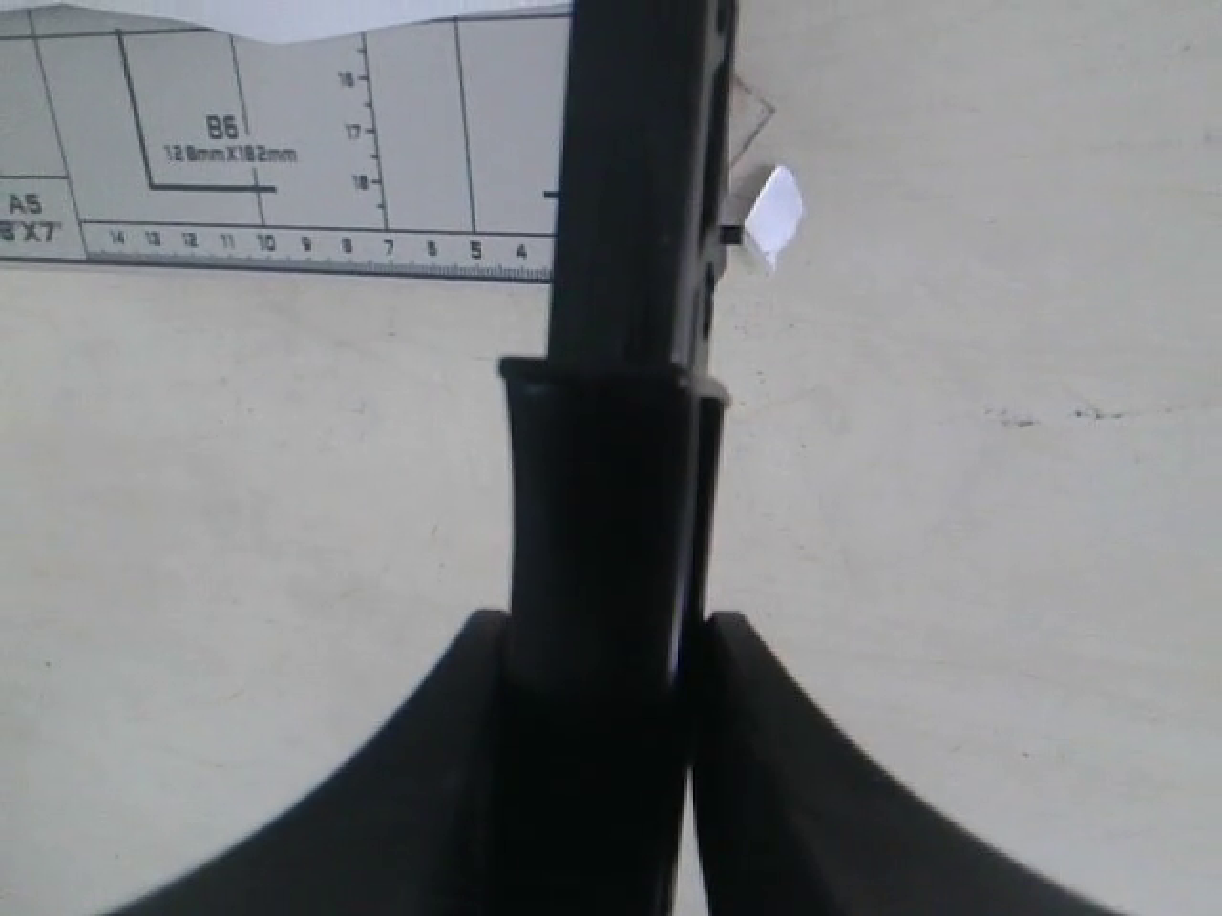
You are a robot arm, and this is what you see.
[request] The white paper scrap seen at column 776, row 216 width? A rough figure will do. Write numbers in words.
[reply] One centimetre.
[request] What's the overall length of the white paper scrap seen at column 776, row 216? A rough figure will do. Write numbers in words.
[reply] Two centimetres.
